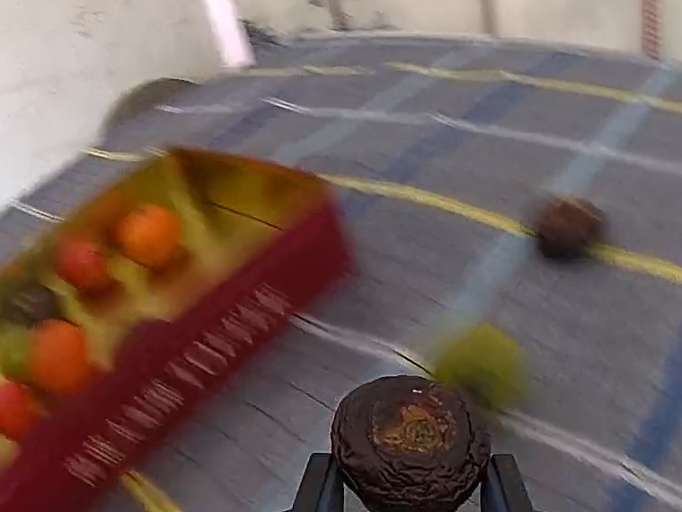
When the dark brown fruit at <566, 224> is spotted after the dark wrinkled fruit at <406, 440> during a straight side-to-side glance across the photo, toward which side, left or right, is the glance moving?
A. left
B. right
B
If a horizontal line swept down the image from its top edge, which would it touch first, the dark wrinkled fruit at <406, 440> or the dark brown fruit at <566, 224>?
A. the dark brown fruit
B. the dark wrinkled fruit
A
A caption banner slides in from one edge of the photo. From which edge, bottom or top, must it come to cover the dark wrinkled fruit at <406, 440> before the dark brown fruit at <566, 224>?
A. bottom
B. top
A
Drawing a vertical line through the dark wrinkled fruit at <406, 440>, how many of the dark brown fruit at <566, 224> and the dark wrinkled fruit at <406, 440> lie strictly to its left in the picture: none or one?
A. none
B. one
A
